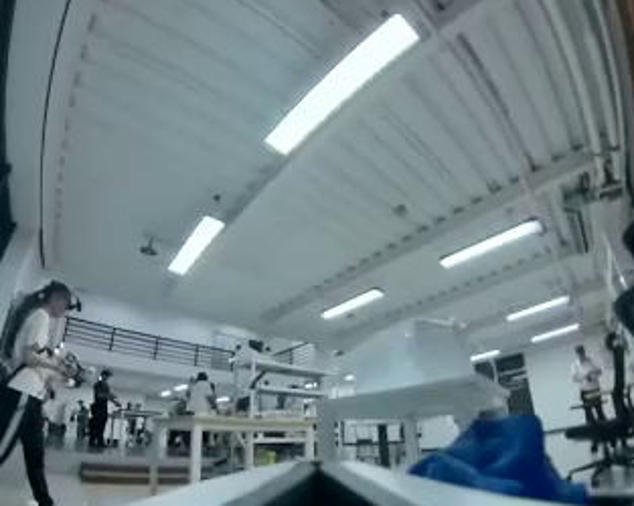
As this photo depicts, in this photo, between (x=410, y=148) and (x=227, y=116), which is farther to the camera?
(x=410, y=148)

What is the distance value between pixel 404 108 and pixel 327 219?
4.549 feet

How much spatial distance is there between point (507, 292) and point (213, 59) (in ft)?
15.72

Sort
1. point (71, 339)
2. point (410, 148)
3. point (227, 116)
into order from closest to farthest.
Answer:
1. point (227, 116)
2. point (410, 148)
3. point (71, 339)

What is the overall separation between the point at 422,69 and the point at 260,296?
11.926 feet

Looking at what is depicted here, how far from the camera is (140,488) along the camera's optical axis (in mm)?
2255

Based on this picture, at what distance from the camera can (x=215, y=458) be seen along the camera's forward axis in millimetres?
3546

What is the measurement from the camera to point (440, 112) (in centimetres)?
227.2

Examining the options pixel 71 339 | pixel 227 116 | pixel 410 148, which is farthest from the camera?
pixel 71 339

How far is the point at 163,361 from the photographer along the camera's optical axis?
15.485ft

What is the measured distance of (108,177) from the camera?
8.282 feet

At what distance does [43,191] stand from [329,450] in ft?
10.41

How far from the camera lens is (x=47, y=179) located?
2.22 m

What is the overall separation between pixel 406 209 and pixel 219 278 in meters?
2.59

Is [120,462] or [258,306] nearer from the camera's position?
[120,462]

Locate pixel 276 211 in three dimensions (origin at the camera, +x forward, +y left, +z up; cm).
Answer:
(313.3, 40.8, 43.0)

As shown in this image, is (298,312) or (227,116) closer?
(227,116)

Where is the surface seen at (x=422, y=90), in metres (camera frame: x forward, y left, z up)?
(2.129, -0.760, 1.208)

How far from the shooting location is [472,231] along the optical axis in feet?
11.61

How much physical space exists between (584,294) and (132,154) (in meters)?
6.55

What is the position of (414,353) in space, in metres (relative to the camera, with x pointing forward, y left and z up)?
(0.937, -0.322, -0.320)

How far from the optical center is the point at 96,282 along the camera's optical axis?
12.874 ft

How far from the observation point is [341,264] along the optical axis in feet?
13.16
